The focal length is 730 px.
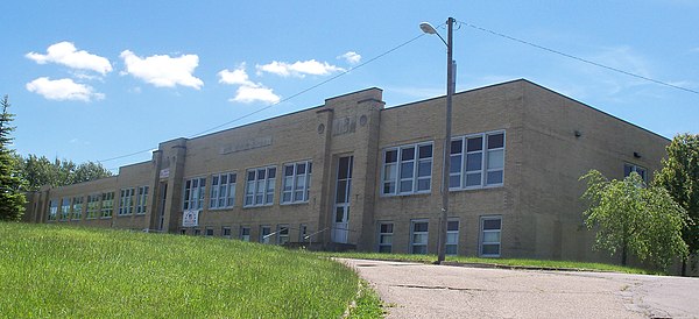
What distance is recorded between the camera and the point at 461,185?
30.5 m

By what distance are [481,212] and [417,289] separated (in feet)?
59.1

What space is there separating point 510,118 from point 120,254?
20.3 metres

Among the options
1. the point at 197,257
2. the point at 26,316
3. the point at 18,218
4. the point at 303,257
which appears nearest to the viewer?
the point at 26,316

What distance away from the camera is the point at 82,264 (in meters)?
9.95

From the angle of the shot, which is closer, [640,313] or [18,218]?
[640,313]

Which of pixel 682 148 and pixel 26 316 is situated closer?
pixel 26 316

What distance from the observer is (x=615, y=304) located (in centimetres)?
1068

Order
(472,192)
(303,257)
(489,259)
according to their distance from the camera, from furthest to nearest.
(472,192)
(489,259)
(303,257)

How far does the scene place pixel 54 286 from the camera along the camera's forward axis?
26.5 ft

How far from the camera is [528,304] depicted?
10.3m

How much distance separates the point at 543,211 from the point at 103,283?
2303cm

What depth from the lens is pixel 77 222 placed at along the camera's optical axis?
226 feet

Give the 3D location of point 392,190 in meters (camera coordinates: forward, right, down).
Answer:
(34.12, 1.98, 1.44)

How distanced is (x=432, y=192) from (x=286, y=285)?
22061mm

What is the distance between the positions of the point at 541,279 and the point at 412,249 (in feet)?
58.9

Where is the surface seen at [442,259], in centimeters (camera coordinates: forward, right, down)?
(2288, 289, 311)

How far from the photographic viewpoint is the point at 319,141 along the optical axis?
127 ft

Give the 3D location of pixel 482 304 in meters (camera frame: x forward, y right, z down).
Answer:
(10.20, 1.85, 2.02)

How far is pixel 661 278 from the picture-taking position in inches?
658

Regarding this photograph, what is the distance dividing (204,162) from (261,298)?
4173cm

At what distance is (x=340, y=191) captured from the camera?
3788 cm

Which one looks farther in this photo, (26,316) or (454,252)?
(454,252)
